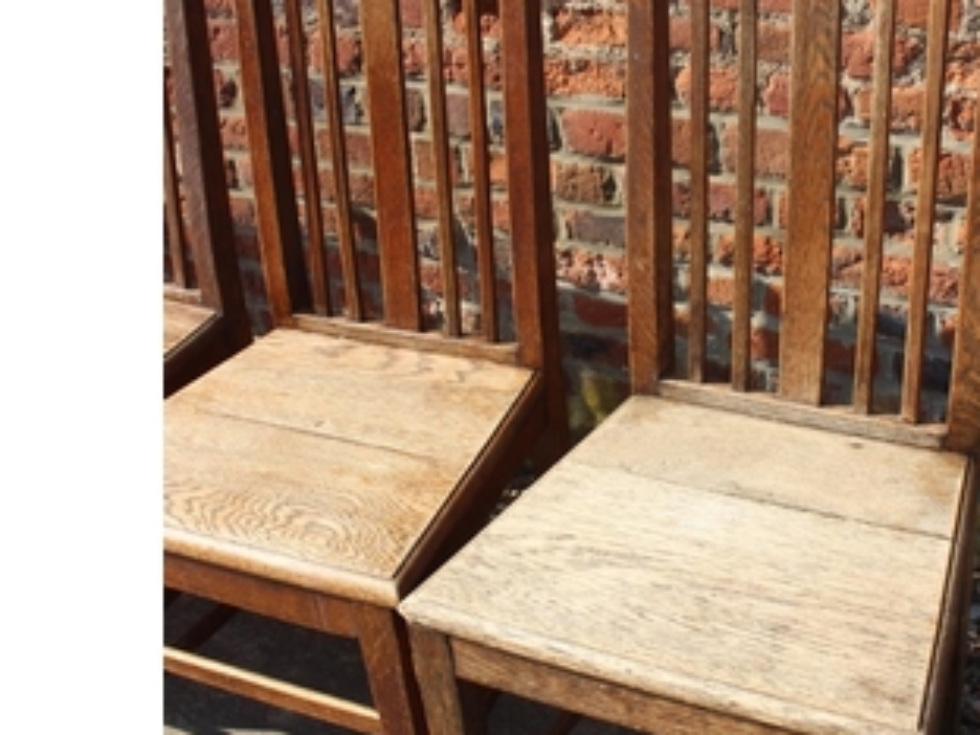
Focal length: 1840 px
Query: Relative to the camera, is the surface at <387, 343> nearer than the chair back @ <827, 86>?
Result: no
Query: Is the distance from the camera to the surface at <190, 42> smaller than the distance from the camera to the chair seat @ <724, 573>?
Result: no
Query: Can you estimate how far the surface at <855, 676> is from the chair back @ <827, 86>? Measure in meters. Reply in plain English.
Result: Roughly 0.57 m.
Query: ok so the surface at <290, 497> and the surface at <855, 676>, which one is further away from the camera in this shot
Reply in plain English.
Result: The surface at <290, 497> is farther.
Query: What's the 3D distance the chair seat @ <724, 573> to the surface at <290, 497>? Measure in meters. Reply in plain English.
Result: Looks like 0.45 m.
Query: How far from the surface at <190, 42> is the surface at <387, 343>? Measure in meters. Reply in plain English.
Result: Close to 0.40 m.
